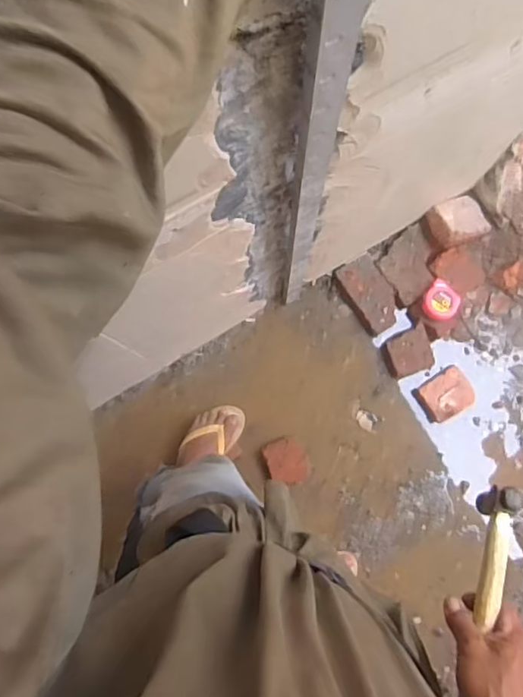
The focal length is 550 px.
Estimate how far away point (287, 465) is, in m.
1.32
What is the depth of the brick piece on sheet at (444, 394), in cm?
140.0
